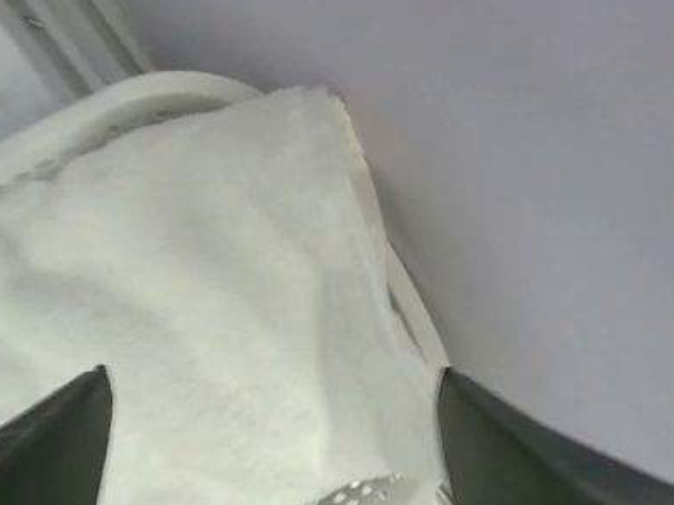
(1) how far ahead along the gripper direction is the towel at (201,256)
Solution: 4.7 inches
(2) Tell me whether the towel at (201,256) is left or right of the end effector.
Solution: left
